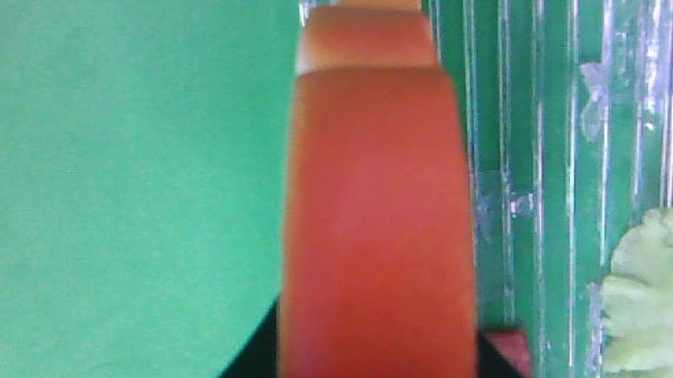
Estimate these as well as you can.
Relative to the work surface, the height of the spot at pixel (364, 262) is 6.6 in.
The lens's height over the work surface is 8.8 in.
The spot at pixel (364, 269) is 6.6 in above the work surface.
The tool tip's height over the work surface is 4.6 in.
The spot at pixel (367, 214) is 6.5 in above the work surface.
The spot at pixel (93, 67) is 0.0 in above the work surface.
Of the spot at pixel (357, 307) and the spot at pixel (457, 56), the spot at pixel (457, 56) is lower.
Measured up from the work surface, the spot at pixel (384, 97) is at 6.2 in.
